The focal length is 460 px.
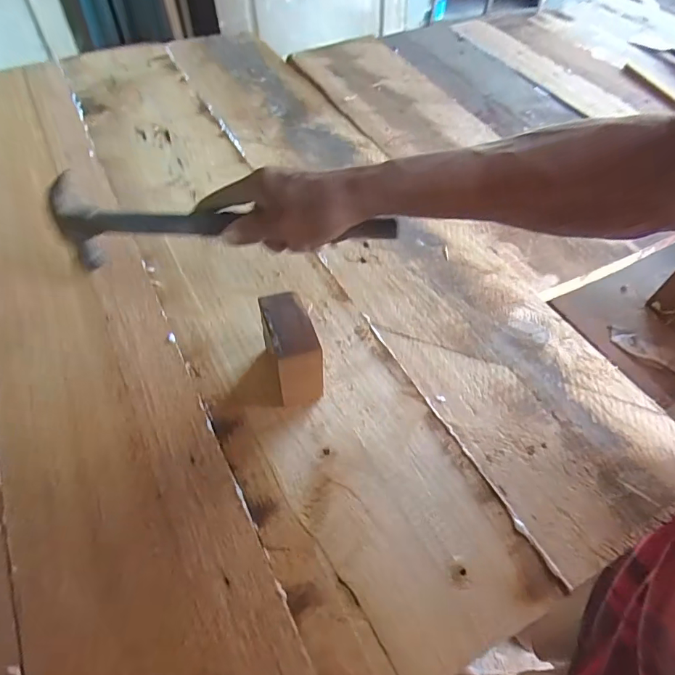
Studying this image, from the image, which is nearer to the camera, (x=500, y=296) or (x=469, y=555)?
(x=469, y=555)

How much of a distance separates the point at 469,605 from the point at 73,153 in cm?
73.9

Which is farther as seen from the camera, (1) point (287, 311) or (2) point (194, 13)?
(2) point (194, 13)

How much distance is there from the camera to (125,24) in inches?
88.38

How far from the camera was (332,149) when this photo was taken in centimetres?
71.4

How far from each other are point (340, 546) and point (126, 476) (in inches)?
7.43

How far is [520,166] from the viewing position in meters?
0.37

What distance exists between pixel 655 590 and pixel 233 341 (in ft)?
1.42

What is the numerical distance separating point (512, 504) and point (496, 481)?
2.1 centimetres

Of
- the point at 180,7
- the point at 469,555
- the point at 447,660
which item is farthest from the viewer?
the point at 180,7

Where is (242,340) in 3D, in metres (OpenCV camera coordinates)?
(-0.099, 0.003, 0.479)

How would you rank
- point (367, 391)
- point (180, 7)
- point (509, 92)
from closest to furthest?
1. point (367, 391)
2. point (509, 92)
3. point (180, 7)

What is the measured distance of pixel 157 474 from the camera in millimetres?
388

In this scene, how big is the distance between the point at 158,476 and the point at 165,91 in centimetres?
69.9

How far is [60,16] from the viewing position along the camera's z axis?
6.880 ft

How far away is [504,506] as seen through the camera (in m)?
0.38

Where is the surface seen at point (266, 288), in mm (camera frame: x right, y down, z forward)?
(-82, -56, 529)

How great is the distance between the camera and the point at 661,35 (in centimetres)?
104.0

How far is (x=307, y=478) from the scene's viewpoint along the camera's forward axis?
1.282 ft

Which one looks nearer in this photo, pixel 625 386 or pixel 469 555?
pixel 469 555

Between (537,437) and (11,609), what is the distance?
0.44m

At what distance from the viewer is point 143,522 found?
36.4 centimetres

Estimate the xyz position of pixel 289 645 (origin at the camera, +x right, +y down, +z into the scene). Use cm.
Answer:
(-3.4, 21.5, 31.8)
